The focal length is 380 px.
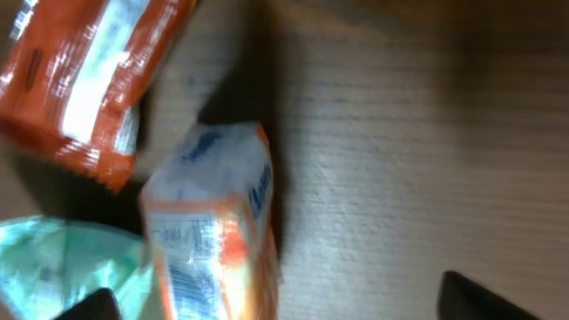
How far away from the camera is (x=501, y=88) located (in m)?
0.12

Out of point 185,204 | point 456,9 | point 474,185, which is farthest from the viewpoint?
point 474,185

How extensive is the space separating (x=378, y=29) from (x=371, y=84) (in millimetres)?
17

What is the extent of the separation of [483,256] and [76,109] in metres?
0.15

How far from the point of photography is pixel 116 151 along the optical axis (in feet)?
0.41

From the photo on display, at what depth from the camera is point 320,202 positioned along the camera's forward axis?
0.14 meters

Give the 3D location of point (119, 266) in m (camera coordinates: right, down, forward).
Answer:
(-0.058, 0.037, 0.129)

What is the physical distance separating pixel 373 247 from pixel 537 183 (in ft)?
0.19

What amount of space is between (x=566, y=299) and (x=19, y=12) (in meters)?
0.22

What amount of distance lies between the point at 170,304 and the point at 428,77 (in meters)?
0.10

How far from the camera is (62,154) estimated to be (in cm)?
12.8

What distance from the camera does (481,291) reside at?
81mm

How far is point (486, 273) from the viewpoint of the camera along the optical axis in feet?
0.47

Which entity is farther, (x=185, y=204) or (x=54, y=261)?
(x=54, y=261)

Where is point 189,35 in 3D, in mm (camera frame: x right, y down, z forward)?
(-31, -41, 125)

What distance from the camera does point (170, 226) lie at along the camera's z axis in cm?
8.8

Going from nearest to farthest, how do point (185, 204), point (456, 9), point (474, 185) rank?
point (185, 204), point (456, 9), point (474, 185)

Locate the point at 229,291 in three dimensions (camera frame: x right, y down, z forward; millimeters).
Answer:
(-14, 33, 94)

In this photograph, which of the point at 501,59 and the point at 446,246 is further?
the point at 446,246

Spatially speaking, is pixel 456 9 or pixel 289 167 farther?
pixel 289 167

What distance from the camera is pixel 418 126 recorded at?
0.13 m

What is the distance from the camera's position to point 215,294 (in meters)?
0.09
